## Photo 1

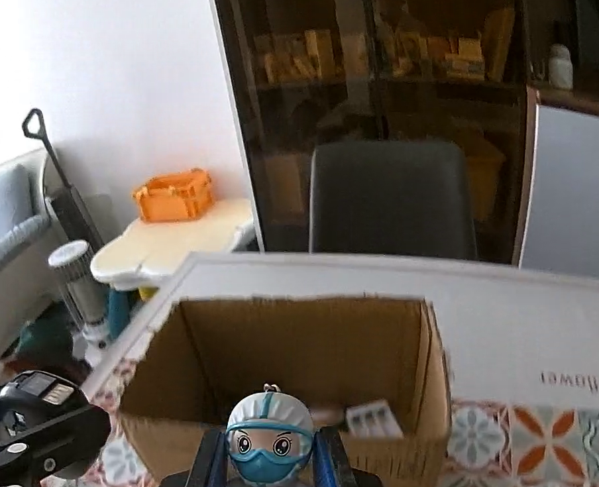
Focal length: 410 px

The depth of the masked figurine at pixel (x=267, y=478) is 99 mm.
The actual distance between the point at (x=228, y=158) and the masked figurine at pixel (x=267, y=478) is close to 1681 mm.
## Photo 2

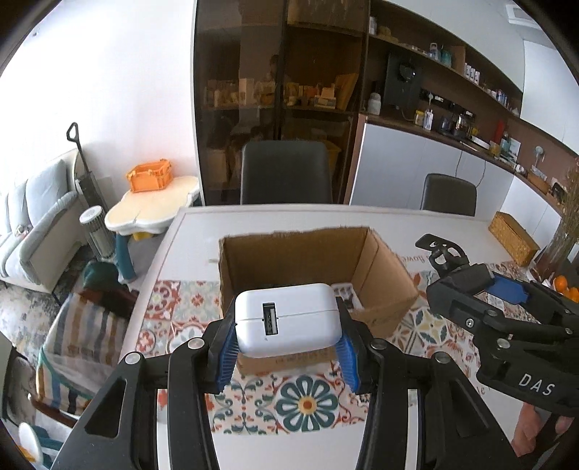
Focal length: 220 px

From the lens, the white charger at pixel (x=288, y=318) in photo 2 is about 86 mm away.
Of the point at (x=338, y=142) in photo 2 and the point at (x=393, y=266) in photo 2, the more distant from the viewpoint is the point at (x=338, y=142) in photo 2.
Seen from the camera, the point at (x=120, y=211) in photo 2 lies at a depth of 1075 mm.
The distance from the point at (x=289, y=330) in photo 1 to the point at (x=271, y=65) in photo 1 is 1047 mm.
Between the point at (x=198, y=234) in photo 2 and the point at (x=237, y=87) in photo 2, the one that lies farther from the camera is the point at (x=237, y=87) in photo 2.
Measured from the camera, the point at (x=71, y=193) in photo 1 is 1709 mm away.
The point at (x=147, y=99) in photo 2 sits 1050 mm from the camera.
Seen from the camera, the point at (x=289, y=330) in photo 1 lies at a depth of 372 mm.
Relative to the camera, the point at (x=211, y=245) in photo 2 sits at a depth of 523 mm.
